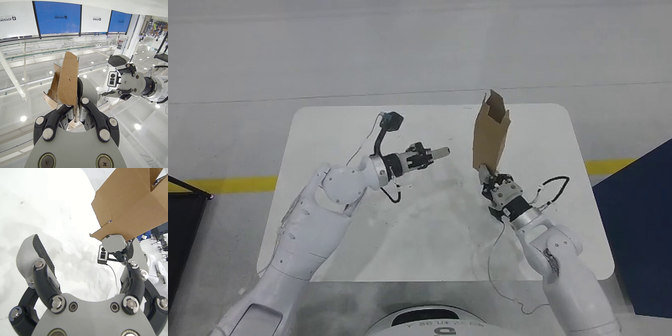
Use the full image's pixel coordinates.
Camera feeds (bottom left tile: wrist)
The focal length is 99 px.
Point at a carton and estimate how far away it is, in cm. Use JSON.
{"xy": [140, 195], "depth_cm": 14.4}
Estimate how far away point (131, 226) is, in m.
0.194
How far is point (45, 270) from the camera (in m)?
0.080
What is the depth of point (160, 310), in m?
0.067
